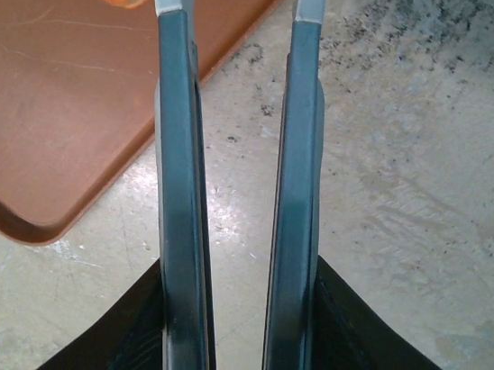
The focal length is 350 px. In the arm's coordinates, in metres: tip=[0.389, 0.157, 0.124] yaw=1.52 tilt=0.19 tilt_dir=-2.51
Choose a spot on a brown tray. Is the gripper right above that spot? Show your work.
Brown tray: pixel (52, 67)
Where the gripper would land: (240, 272)
Error right in the image ≈ -0.121 m
Error up in the image ≈ 0.044 m
Image right, in the arm's axes = (cos(yaw), sin(yaw)) = (cos(1.52), sin(1.52)) = (0.051, 0.999)
Image up, in the arm's axes = (-sin(yaw), cos(yaw)) = (-0.999, 0.051)
Move = error right * image right + error up * image up = -0.121 * (0.051, 0.999) + 0.044 * (-0.999, 0.051) = (-0.050, -0.119) m
New position = tip + move = (0.389, 0.157) + (-0.050, -0.119) = (0.339, 0.038) m
Length of the move = sqrt((-0.050)^2 + (-0.119)^2) = 0.129 m
Lined up (within 0.02 m)? 0.129 >= 0.02, so no
